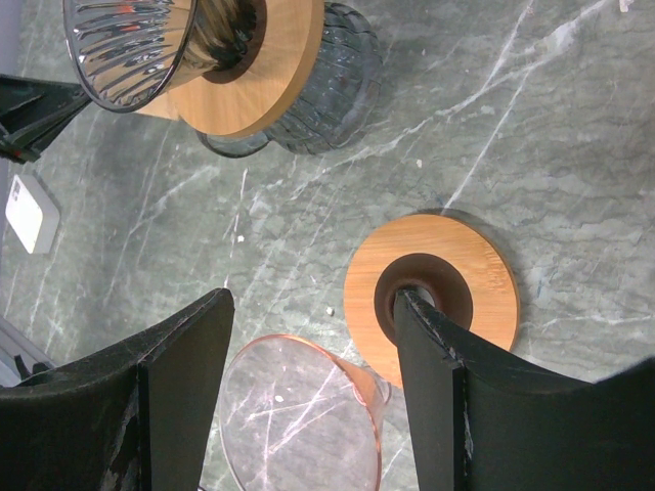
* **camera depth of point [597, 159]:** 25 centimetres
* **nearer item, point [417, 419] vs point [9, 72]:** Point [417, 419]
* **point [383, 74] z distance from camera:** 32 centimetres
